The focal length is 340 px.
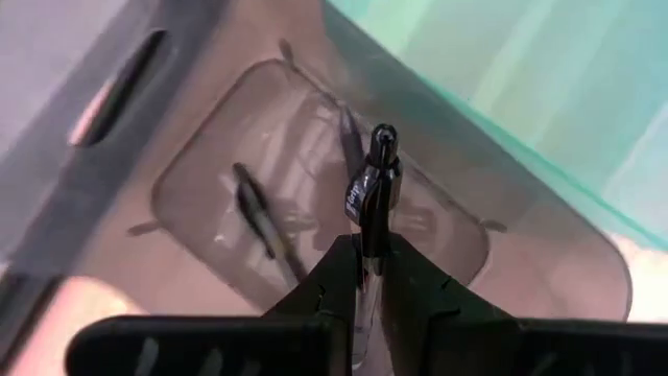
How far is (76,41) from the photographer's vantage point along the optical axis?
18.4 cm

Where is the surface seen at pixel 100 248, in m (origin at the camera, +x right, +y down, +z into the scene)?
(-0.133, 0.032, 0.189)

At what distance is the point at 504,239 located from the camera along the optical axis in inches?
7.43

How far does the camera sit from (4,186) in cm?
18.7

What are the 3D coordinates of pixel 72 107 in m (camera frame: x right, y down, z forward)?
(-0.147, -0.047, 0.186)

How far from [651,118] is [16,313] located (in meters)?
0.370

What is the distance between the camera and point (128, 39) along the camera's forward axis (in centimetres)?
18.4

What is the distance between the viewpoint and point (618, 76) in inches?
7.29

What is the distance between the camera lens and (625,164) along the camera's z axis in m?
0.187

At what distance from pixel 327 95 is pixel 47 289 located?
19.2cm

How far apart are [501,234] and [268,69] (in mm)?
158

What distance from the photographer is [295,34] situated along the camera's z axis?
184 millimetres

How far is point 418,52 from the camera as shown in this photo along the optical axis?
0.185m

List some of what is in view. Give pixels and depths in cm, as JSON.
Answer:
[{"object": "slim black pen", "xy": [372, 204], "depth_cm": 8.5}]

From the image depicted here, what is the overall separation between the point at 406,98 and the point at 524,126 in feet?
0.221
